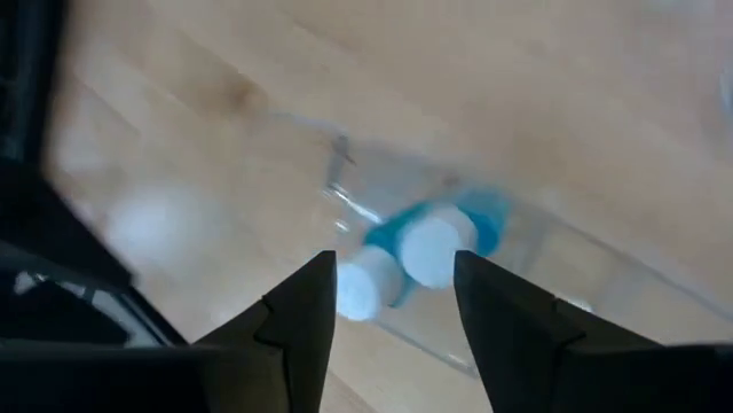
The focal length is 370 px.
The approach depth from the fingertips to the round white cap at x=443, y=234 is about 1.0 inches.
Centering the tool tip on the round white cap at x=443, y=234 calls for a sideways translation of 0.7 inches right.
